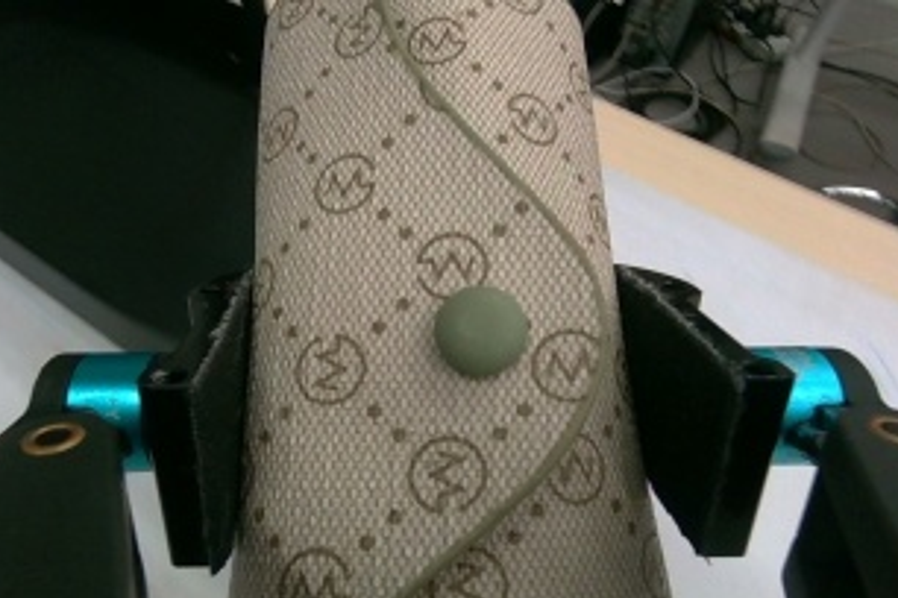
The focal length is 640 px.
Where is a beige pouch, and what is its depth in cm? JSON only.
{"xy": [450, 578], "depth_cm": 7.3}
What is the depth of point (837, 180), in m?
1.25
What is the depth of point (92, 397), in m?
0.08
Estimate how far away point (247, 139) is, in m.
0.28
